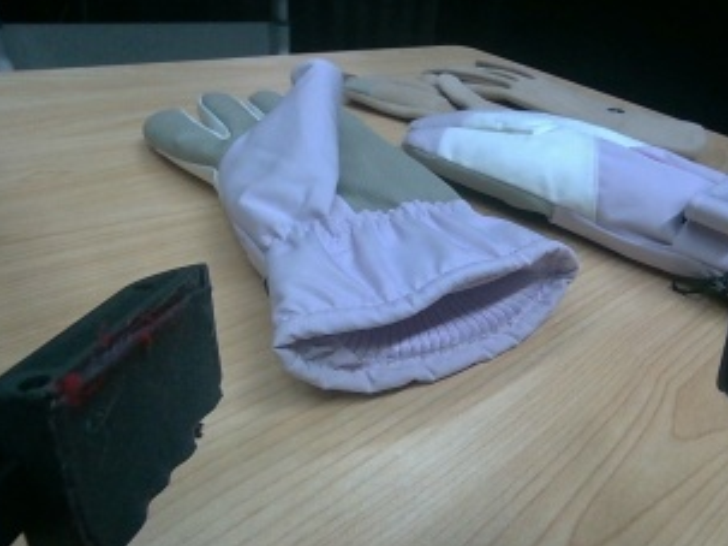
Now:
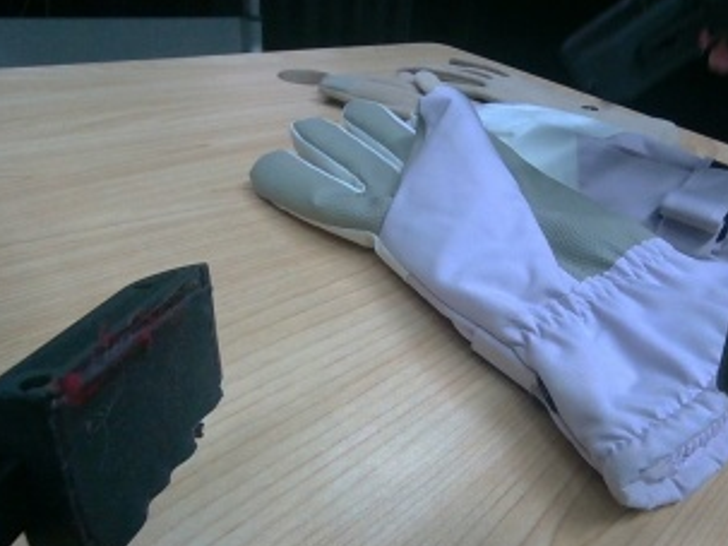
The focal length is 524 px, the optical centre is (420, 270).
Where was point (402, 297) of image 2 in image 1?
moved
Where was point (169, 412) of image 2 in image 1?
on the gripper
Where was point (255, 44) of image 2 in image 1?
[283, 47]
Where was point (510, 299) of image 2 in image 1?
moved
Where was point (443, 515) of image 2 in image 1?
[463, 506]
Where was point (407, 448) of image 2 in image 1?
[428, 439]
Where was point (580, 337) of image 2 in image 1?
moved
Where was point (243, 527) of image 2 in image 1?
[267, 510]
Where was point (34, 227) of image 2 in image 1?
[71, 219]
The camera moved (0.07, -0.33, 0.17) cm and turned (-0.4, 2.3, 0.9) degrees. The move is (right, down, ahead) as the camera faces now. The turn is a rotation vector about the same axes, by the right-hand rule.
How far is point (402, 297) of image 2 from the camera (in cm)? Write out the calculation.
Same point in image 1: it moved, so can't triangulate
Estimated depth ~ 21.7 cm
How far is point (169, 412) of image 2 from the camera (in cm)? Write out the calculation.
Same point in image 1: it moves with the camera, so can't triangulate
Estimated depth ~ 7.7 cm
